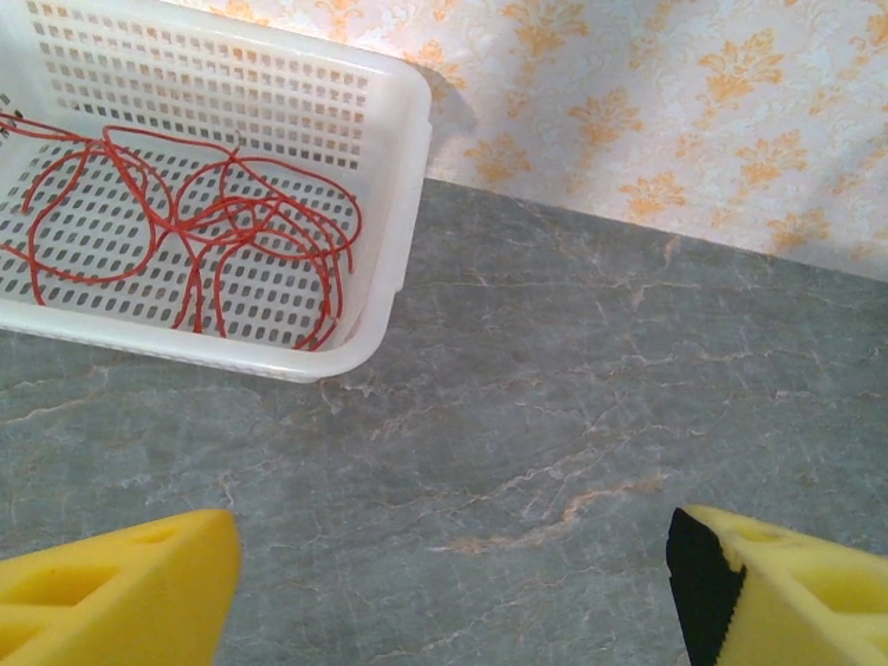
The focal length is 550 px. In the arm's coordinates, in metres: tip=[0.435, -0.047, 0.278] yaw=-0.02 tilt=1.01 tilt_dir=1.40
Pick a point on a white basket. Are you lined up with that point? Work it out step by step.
White basket: at (335, 110)
Where the gripper would land if lowered vertically: (348, 622)
Offset right in the picture ~ -0.045 m
Offset up in the picture ~ 0.358 m
Picture right, in the arm's axes = (cos(yaw), sin(yaw)) = (cos(-0.02), sin(-0.02)) = (1.000, -0.020)
Picture up, in the arm's axes = (-sin(yaw), cos(yaw)) = (0.020, 1.000)
Move = offset right * picture right + offset up * picture up = -0.045 * (1.000, -0.020) + 0.358 * (0.020, 1.000) = (-0.038, 0.359) m
Target = tip + move = (0.435, -0.047) + (-0.038, 0.359) = (0.397, 0.312) m
Length of the move = sqrt((-0.038)**2 + 0.359**2) = 0.361 m
Lined up (within 0.02 m)? 0.361 >= 0.02, so no
